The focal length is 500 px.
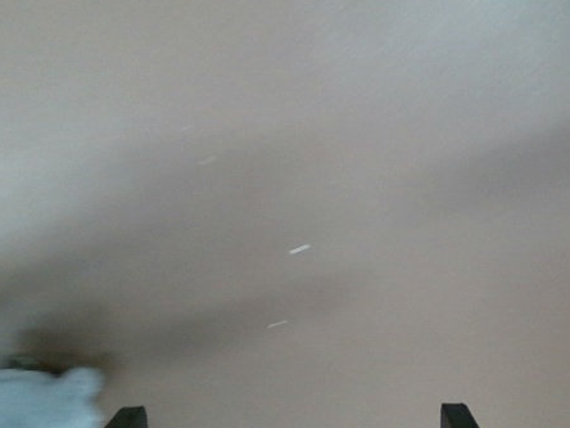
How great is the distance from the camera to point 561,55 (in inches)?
12.04

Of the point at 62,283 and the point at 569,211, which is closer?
the point at 569,211

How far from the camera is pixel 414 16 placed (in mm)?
306

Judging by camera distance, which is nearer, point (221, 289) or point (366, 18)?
point (366, 18)

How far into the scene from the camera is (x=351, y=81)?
1.039ft

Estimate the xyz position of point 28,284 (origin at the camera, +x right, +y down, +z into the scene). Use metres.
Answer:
(-0.177, 0.049, 0.356)

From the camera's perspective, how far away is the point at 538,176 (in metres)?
0.32

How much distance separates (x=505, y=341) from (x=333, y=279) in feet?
0.45

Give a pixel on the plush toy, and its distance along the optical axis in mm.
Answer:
(4, 427), 346 mm

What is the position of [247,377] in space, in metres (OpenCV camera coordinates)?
(-0.028, 0.121, 0.368)

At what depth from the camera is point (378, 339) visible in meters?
0.36

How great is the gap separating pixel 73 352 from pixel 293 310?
0.530 feet

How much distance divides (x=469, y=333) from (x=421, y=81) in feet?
0.60

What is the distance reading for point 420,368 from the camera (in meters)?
0.36

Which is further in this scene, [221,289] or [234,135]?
[221,289]

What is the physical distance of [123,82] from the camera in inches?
12.74

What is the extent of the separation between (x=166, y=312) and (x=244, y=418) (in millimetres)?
102

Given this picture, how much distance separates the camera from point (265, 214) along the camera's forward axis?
13.34 inches
